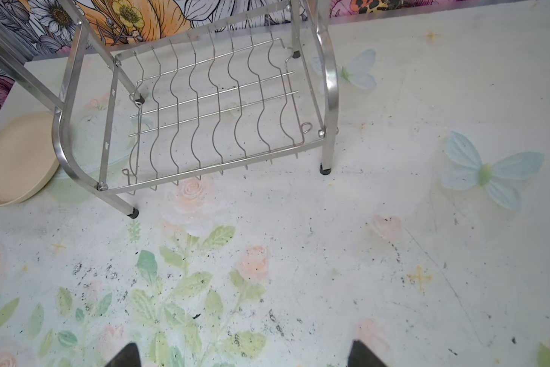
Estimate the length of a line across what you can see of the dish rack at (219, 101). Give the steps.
True span ≈ 33.0 cm
Opposite edges: (57, 96), (337, 81)
Apparent span = √((337 - 57)² + (96 - 81)²) = 280 px
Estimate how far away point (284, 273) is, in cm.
33.1
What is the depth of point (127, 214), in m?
0.400
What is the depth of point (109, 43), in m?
0.620
